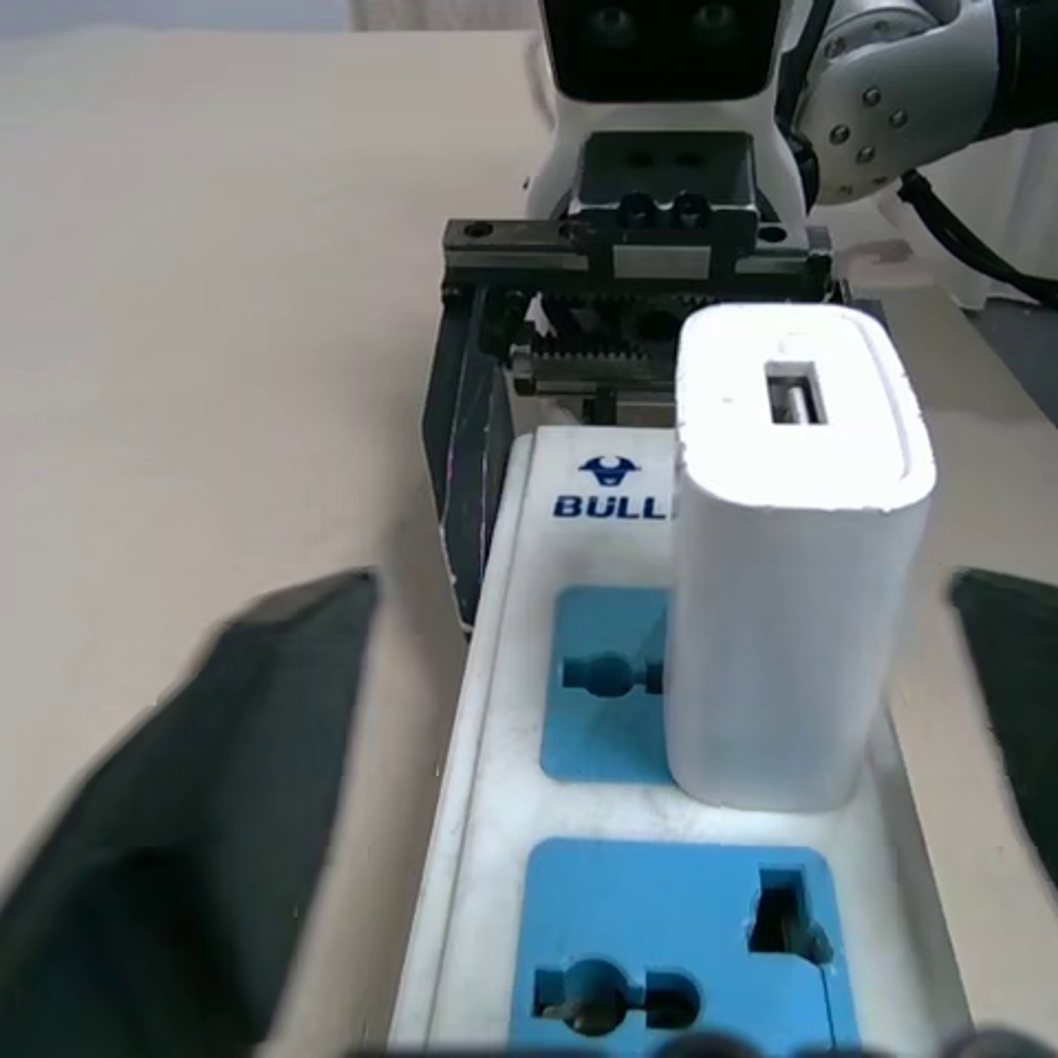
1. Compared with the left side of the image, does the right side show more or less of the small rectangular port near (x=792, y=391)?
more
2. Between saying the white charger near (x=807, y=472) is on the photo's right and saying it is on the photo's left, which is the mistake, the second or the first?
the second
